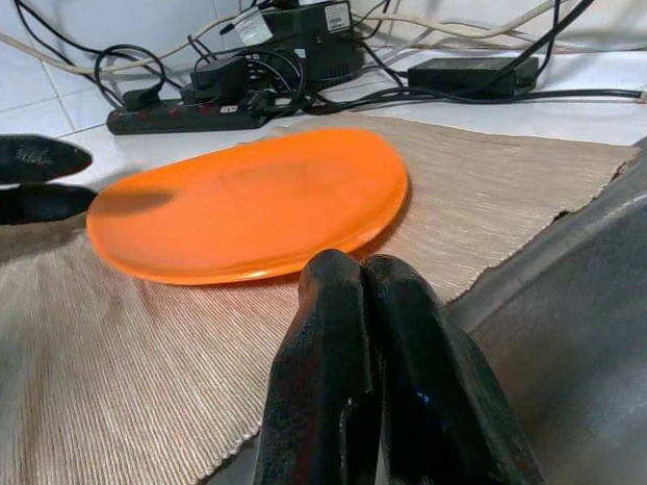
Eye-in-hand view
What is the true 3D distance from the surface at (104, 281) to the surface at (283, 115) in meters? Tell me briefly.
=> It comes to 0.342 m.
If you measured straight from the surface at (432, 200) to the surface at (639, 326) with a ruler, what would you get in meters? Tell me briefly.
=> About 0.160 m, straight-line.
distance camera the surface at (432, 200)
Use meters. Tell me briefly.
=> The camera is 0.258 m from the surface at (432, 200).
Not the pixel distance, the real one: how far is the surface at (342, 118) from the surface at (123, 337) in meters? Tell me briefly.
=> Straight line: 0.345 m.
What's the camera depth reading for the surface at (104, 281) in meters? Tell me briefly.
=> Maybe 0.251 m.
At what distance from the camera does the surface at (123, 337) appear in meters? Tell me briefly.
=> 0.200 m, roughly.
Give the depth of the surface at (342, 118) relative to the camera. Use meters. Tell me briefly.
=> Depth: 0.464 m.
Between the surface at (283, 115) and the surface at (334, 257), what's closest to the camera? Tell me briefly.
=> the surface at (334, 257)
